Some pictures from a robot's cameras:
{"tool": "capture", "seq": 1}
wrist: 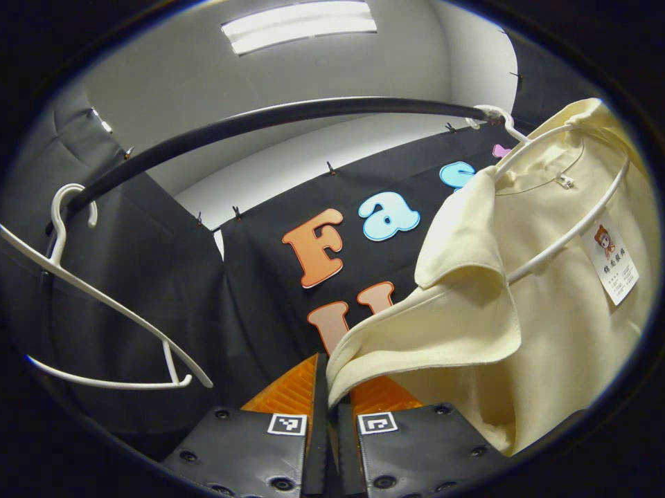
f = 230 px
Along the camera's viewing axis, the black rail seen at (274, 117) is 13.4 centimeters out.
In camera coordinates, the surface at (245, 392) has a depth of 57.6 centimeters.
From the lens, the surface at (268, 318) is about 81.8 centimeters away.
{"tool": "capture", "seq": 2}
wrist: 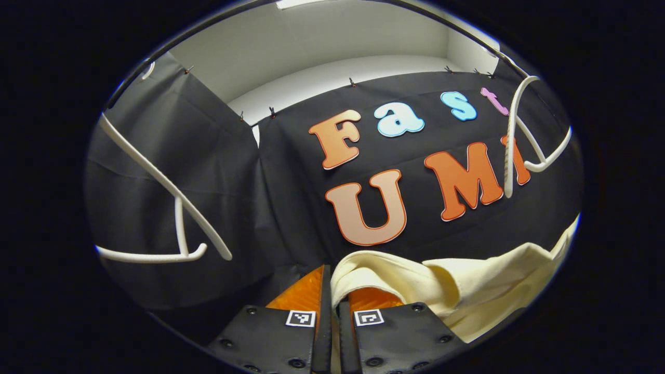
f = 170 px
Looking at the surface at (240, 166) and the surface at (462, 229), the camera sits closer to the surface at (462, 229).
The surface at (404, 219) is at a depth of 58.5 centimeters.
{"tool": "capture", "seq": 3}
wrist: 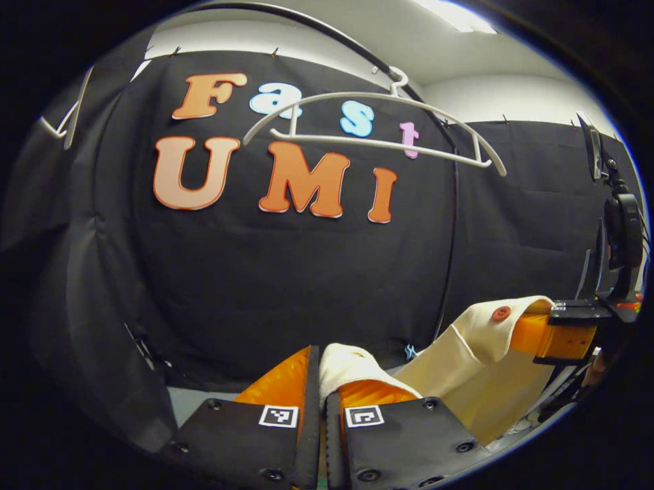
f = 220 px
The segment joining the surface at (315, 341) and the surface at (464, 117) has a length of 221.8 centimeters.
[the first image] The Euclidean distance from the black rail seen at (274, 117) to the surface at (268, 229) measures 92.5 centimeters.
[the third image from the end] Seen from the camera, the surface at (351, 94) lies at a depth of 139.2 centimeters.
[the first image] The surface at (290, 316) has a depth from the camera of 80.3 centimeters.
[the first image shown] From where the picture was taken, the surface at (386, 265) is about 76.4 centimeters away.
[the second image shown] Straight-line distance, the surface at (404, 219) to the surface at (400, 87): 76.1 centimeters.
